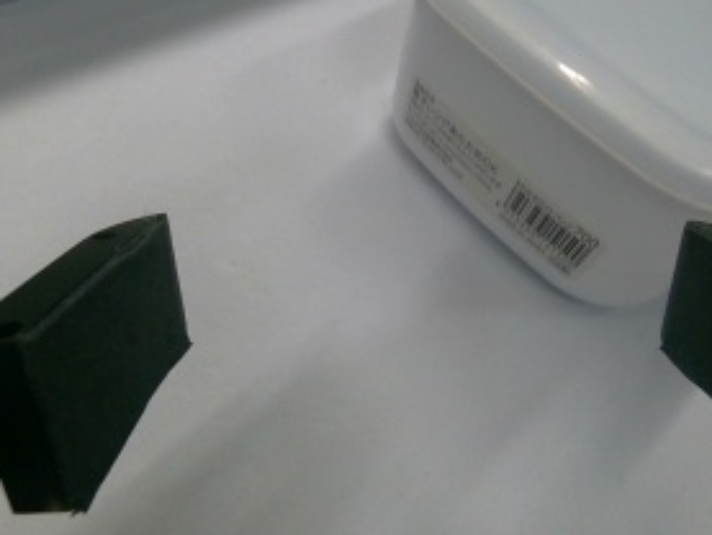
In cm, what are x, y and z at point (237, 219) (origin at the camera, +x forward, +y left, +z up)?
(16.2, 3.4, 1.4)

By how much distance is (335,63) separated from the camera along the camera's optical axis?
0.203m

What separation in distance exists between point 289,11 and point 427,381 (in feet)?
0.504

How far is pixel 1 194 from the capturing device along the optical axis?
0.156 metres

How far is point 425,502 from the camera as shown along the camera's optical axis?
0.420ft

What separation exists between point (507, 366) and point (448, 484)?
1.42 inches

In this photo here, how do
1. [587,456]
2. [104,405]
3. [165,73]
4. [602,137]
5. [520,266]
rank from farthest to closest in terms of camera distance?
[165,73], [520,266], [587,456], [602,137], [104,405]

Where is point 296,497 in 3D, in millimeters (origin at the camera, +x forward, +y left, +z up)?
(125, 13, -51)

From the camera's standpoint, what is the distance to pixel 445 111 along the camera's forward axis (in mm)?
157

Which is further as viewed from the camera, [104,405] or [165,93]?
[165,93]

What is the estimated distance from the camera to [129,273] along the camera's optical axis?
0.273 ft

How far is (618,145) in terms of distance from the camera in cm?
11.6

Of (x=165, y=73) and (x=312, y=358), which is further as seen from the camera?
(x=165, y=73)

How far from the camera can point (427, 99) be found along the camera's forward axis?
0.160 meters

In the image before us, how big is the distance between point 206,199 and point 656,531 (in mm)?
146

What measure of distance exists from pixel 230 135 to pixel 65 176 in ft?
0.159

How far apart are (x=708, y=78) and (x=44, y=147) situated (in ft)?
0.583

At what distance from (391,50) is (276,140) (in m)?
0.066

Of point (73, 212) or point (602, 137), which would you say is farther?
point (73, 212)

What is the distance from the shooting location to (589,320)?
16.1 centimetres

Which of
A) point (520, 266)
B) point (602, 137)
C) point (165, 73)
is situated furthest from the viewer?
point (165, 73)

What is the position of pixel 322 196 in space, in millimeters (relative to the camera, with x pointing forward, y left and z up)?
(171, 10, 22)

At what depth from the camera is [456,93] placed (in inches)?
5.93
